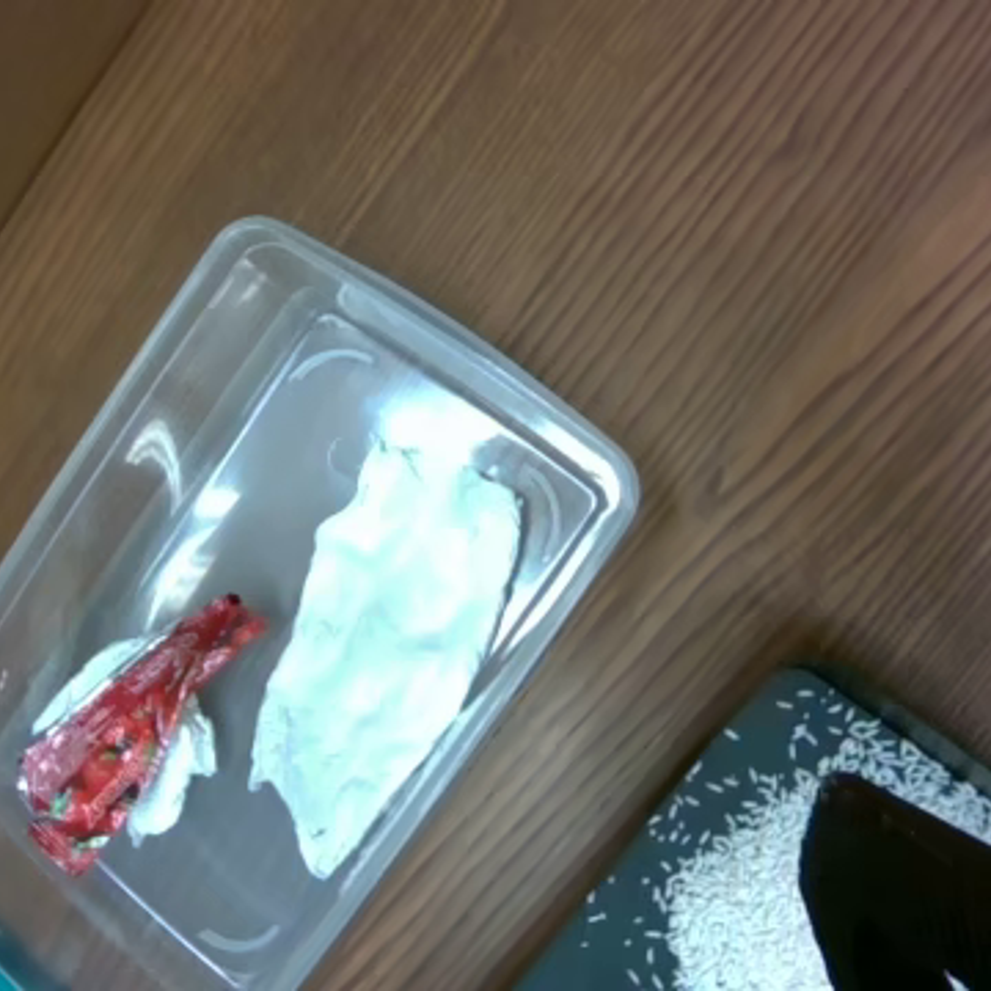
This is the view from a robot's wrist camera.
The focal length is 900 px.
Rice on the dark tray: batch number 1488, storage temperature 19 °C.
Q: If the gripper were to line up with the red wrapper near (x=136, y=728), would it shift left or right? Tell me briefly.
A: Left!
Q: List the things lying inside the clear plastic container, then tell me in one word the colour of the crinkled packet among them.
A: Red
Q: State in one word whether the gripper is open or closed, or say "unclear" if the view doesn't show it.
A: Unclear
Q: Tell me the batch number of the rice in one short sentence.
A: The rice's batch number is 1488.
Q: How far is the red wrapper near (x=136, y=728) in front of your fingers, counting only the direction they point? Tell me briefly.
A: Close to 9.8 inches.
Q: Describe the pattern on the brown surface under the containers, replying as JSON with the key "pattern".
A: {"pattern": "wood grain"}
